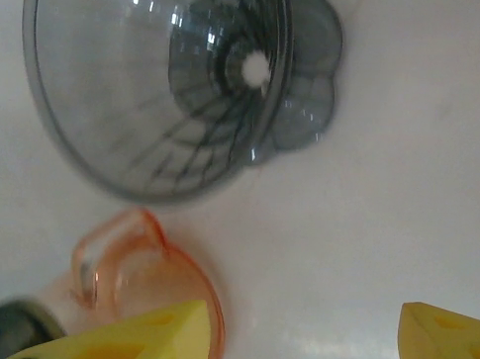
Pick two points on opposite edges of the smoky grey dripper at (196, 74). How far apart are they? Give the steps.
Real span ≈ 11.9 cm
Edges: (28, 74), (336, 74)
Apparent span = 336 − 28 = 308 px
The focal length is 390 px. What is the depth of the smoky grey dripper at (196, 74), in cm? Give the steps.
Distance = focal length × real span ÷ apparent span = 390 × 11.9 ÷ 308 = 15.1 cm
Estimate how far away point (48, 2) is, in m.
0.14
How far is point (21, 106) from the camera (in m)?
0.27
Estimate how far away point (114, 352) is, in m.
0.07
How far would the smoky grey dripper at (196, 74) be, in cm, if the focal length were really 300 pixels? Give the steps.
Distance = focal length × real span ÷ apparent span = 300 × 11.9 ÷ 308 = 11.6 cm
